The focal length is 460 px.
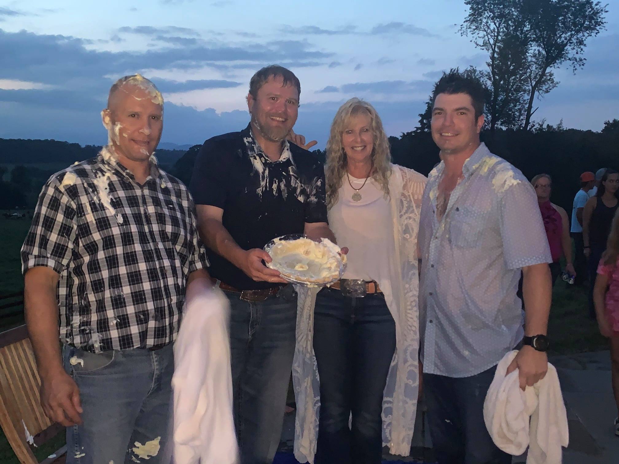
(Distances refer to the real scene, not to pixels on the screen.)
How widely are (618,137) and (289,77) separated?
17589 mm

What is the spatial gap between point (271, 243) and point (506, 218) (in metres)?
1.12

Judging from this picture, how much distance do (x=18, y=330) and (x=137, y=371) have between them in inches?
43.4

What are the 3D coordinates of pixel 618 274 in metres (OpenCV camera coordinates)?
(2.32, 0.32, 3.44)

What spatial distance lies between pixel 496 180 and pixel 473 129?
1.11ft

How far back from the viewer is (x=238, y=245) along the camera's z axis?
2.31 meters

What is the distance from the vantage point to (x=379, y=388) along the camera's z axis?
273 cm

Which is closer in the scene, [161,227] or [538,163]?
[161,227]

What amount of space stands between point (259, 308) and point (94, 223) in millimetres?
1005

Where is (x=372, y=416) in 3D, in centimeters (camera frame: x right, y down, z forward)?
(38, 111, 274)

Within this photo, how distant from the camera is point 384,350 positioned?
8.91 ft

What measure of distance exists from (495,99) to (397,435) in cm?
1767

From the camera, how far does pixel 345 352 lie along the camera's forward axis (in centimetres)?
273

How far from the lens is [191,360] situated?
70.9 inches

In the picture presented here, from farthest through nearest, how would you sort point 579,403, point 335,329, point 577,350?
point 577,350 > point 579,403 > point 335,329

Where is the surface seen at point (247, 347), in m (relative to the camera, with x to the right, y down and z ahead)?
(-0.34, 0.64, 2.51)

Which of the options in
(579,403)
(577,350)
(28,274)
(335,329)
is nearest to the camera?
(28,274)

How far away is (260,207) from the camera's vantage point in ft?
8.00

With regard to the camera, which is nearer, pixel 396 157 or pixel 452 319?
pixel 452 319

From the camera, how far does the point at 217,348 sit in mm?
1874

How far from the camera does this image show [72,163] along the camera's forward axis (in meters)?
1.92

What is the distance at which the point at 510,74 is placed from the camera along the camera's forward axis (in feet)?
58.6

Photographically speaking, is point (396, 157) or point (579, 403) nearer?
point (579, 403)
